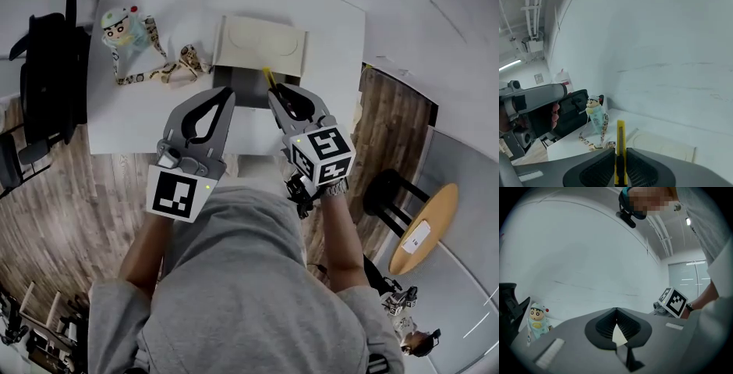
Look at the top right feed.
the lid located at column 664, row 144 camera range = 8.3 inches
farther from lens, point column 612, row 60 or the doll located at column 595, row 112 = Point column 612, row 60
dist the doll located at column 595, row 112 to the lid located at column 664, row 144 = 12.9 inches
distance camera to point column 638, row 106 = 21.1 inches
